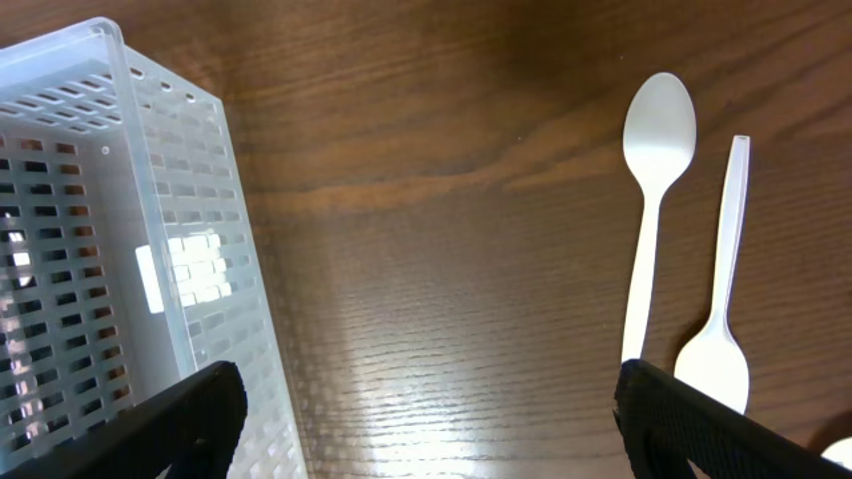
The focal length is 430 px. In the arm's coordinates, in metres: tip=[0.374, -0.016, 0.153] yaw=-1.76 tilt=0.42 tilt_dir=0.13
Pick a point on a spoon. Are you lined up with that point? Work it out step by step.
Spoon: at (660, 113)
Spot straight below the gripper: (463, 288)
Offset right in the picture ≈ 0.107 m
Offset up in the picture ≈ 0.099 m
Picture right, in the arm's axes = (cos(yaw), sin(yaw)) = (cos(-1.76), sin(-1.76)) = (-0.188, -0.982)
Picture up, in the arm's axes = (-sin(yaw), cos(yaw)) = (0.982, -0.188)
Move = offset right * picture right + offset up * picture up = 0.107 * (-0.188, -0.982) + 0.099 * (0.982, -0.188) = (0.077, -0.124) m
Goal = tip + move = (0.374, -0.016) + (0.077, -0.124) = (0.451, -0.140) m
Distance to move = sqrt(0.077^2 + (-0.124)^2) = 0.146 m
Lined up (within 0.02 m)? 0.146 >= 0.02, so no
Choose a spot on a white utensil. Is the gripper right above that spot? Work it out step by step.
White utensil: at (711, 367)
Spot straight below the gripper: (463, 288)
Offset right in the picture ≈ 0.136 m
Offset up in the picture ≈ -0.039 m
Picture right, in the arm's axes = (cos(yaw), sin(yaw)) = (cos(-1.76), sin(-1.76)) = (-0.188, -0.982)
Picture up, in the arm's axes = (-sin(yaw), cos(yaw)) = (0.982, -0.188)
Move = offset right * picture right + offset up * picture up = 0.136 * (-0.188, -0.982) + (-0.039) * (0.982, -0.188) = (-0.064, -0.126) m
Goal = tip + move = (0.374, -0.016) + (-0.064, -0.126) = (0.310, -0.142) m
Distance to move = sqrt((-0.064)^2 + (-0.126)^2) = 0.141 m
Lined up (within 0.02 m)? 0.141 >= 0.02, so no
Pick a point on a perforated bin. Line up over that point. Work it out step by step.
Perforated bin: at (135, 305)
Spot straight below the gripper: (463, 288)
Offset right in the picture ≈ -0.219 m
Offset up in the picture ≈ -0.016 m
Picture right, in the arm's axes = (cos(yaw), sin(yaw)) = (cos(-1.76), sin(-1.76)) = (-0.188, -0.982)
Picture up, in the arm's axes = (-sin(yaw), cos(yaw)) = (0.982, -0.188)
Move = offset right * picture right + offset up * picture up = -0.219 * (-0.188, -0.982) + (-0.016) * (0.982, -0.188) = (0.025, 0.218) m
Goal = tip + move = (0.374, -0.016) + (0.025, 0.218) = (0.399, 0.202) m
Distance to move = sqrt(0.025^2 + 0.218^2) = 0.219 m
Lined up to begin with (within 0.02 m)? 0.219 >= 0.02, so no
